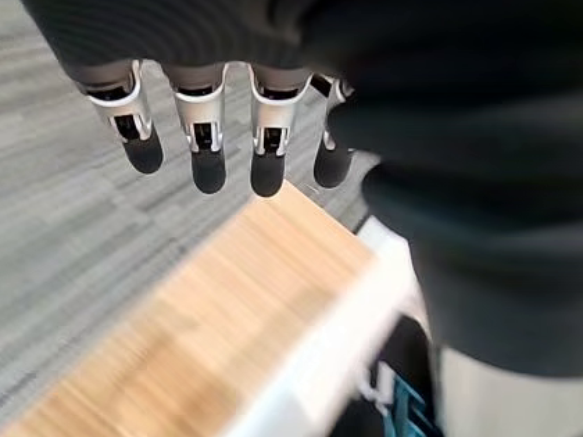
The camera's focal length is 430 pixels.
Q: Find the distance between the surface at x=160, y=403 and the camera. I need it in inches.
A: 8.4 inches
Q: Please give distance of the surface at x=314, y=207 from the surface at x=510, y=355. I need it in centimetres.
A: 30.3 centimetres
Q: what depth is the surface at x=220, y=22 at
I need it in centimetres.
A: 7.1 centimetres
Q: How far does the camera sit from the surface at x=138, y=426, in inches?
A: 8.0 inches
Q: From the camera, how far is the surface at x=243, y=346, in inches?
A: 10.1 inches
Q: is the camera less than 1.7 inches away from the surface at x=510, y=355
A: no
